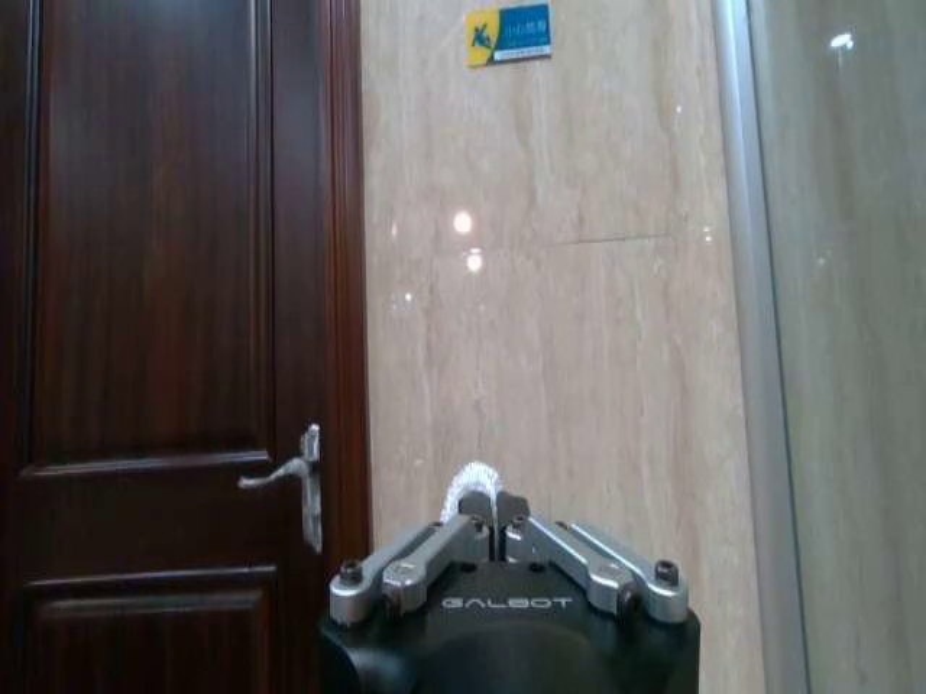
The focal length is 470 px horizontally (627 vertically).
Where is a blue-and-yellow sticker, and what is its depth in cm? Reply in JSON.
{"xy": [502, 35], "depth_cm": 71.5}
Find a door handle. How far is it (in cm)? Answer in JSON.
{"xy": [304, 466], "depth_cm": 77.4}
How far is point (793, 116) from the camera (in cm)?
64.7
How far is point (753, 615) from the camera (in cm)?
62.8
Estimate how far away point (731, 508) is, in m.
0.637
